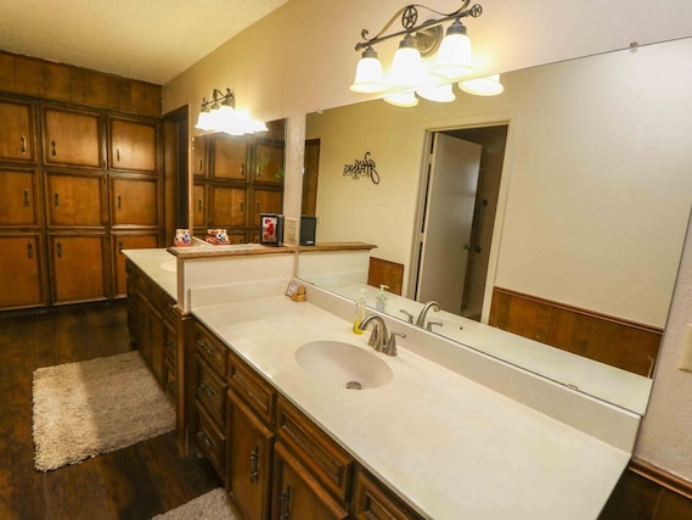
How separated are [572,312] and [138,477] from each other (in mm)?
2045

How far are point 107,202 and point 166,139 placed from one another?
90cm

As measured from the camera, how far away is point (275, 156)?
7.37 ft

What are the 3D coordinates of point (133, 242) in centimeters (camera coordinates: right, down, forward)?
(-236, -19, 417)

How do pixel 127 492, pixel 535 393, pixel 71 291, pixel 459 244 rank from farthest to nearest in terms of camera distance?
pixel 71 291
pixel 127 492
pixel 459 244
pixel 535 393

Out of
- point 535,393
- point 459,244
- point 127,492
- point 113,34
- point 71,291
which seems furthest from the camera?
point 71,291

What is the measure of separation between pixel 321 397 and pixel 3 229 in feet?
13.2

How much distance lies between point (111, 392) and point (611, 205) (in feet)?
9.58

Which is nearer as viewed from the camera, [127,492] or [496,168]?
[496,168]

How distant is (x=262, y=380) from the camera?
4.13 feet

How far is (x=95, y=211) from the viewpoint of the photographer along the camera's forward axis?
155 inches

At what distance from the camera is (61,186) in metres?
3.74

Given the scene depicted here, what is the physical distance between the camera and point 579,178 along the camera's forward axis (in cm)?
102

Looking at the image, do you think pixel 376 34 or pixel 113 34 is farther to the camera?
pixel 113 34

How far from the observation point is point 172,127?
3.90 meters

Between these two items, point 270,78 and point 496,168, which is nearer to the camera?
point 496,168

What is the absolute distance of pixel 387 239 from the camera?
5.47 ft

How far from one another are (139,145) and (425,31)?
3.72m

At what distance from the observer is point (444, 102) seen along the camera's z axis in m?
1.35

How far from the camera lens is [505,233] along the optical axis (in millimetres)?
1205

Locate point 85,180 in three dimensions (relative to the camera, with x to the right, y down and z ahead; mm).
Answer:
(-2639, -805, 3833)

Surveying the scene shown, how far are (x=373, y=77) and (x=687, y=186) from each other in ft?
3.48

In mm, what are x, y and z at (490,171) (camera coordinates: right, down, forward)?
(499, -305, 1229)
